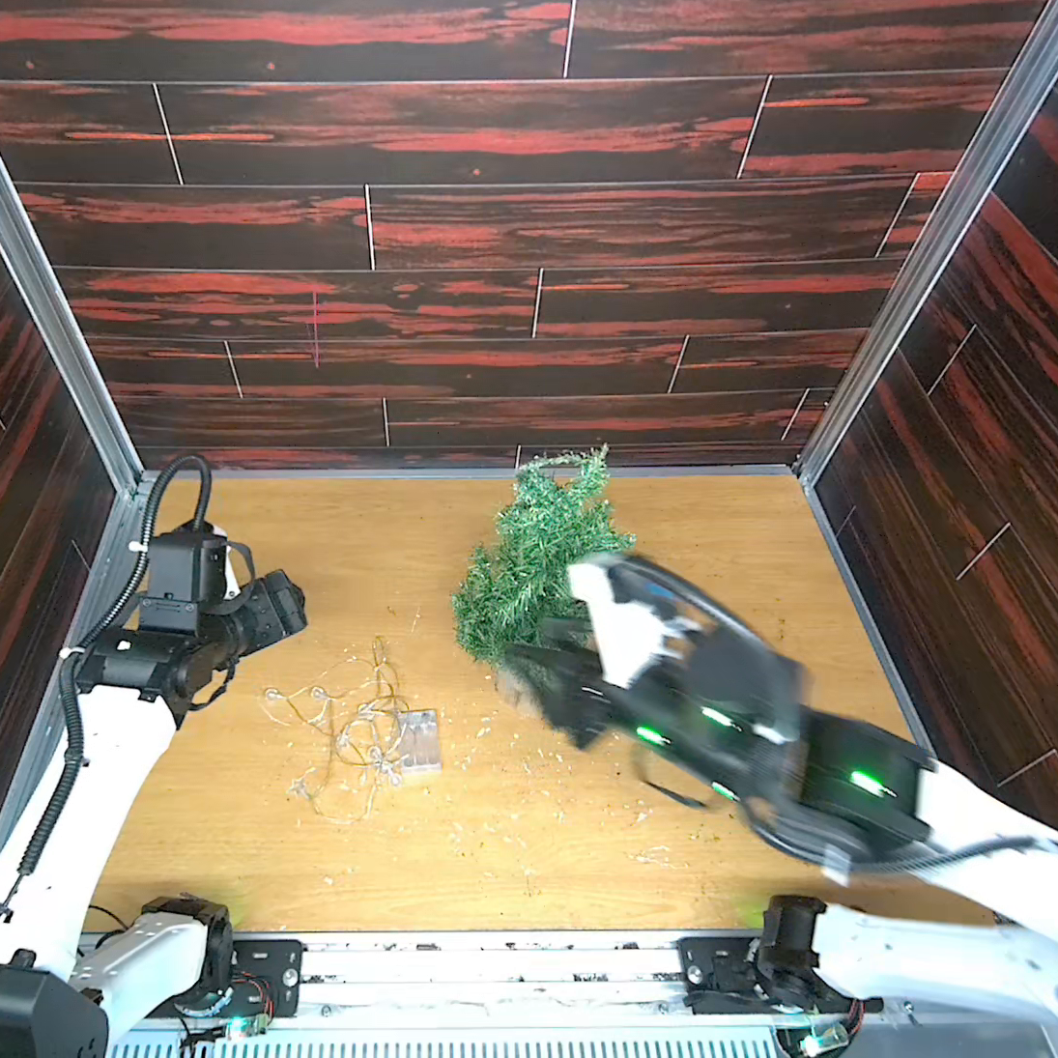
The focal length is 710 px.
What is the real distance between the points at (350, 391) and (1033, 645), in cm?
92.8
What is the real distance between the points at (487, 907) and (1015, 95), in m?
1.08
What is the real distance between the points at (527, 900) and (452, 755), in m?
0.19
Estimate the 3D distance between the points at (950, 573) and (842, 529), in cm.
26.9
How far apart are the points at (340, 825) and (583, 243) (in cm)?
79.4
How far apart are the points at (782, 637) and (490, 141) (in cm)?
76.7
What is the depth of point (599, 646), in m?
0.52
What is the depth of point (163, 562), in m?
0.58
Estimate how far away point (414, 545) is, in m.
1.13
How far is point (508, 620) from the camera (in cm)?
76.1
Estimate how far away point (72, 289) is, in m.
0.99
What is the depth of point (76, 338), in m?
1.04
